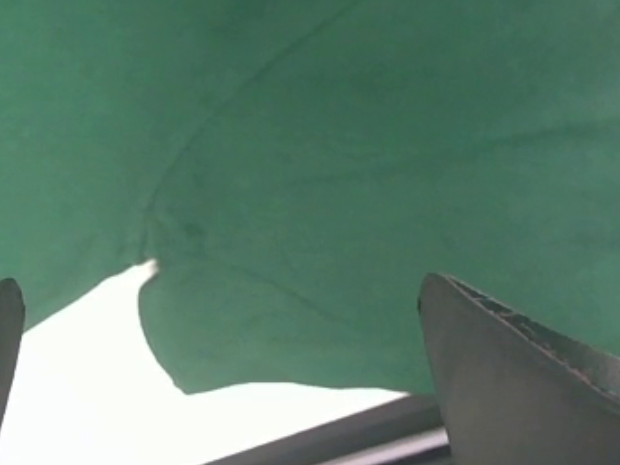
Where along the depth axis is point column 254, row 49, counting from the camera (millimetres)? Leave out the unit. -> 230
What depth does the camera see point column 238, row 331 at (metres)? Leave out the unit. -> 0.30
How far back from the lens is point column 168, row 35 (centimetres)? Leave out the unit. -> 23
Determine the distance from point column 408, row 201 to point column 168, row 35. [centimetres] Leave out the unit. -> 10
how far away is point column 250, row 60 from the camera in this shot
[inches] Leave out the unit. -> 9
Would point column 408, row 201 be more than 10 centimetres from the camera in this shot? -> Yes.
